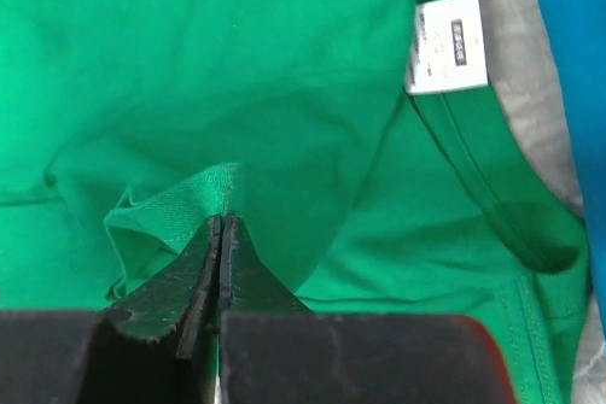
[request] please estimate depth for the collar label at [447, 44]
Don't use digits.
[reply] sixteen centimetres
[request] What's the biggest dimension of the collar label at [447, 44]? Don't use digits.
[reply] three centimetres
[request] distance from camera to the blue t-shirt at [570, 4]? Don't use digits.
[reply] fourteen centimetres
